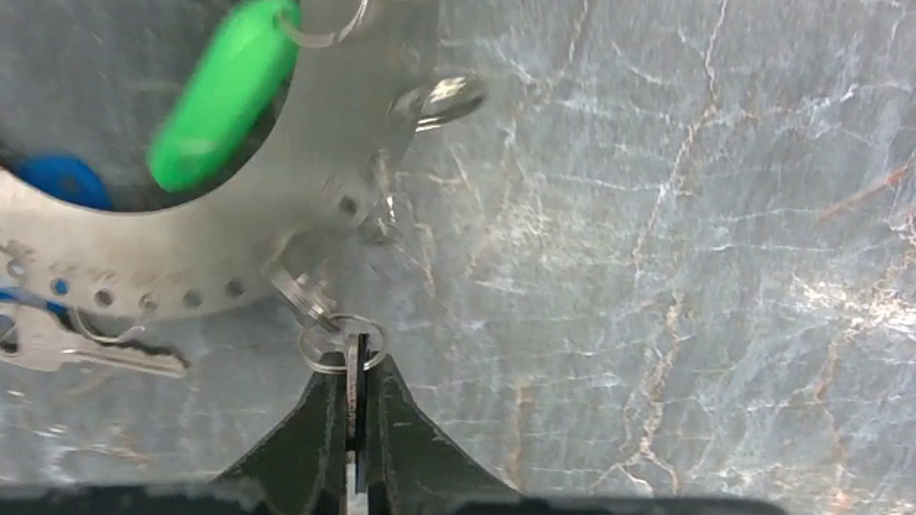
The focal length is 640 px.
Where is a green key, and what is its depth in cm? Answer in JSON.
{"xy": [246, 62], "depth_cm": 13.1}
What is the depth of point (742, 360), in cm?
17.1
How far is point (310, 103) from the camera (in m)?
0.138
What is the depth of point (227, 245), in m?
0.153
